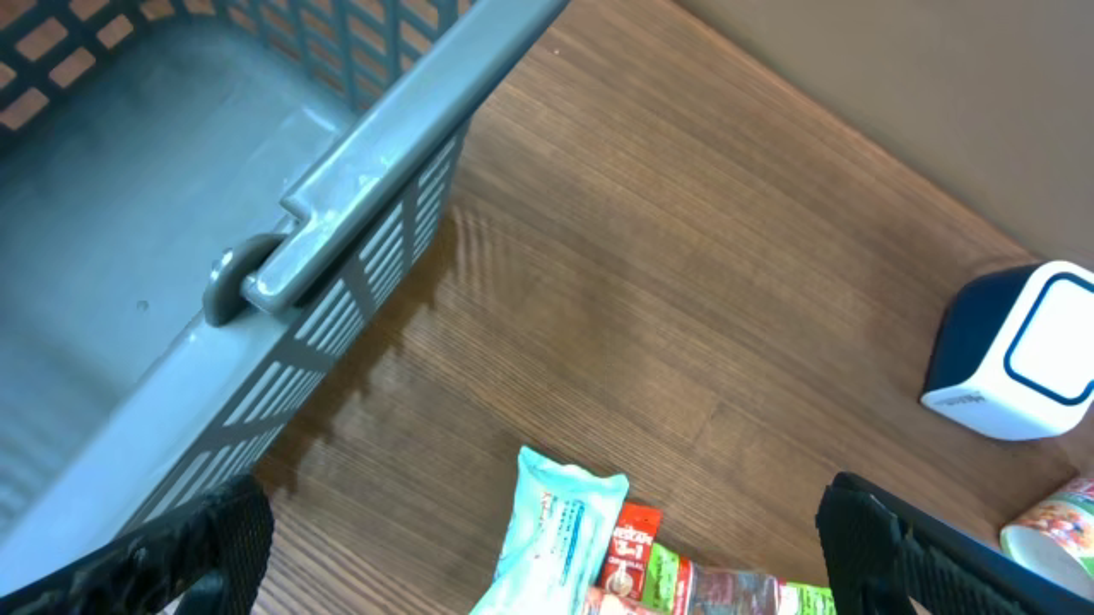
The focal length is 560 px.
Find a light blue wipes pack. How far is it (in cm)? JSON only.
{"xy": [568, 503], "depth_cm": 36.9}
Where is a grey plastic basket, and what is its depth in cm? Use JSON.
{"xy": [207, 117], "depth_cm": 36.9}
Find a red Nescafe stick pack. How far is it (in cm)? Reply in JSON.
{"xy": [640, 518], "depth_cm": 38.4}
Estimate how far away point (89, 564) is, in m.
0.064
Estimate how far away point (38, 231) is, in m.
0.337
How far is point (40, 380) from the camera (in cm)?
32.3
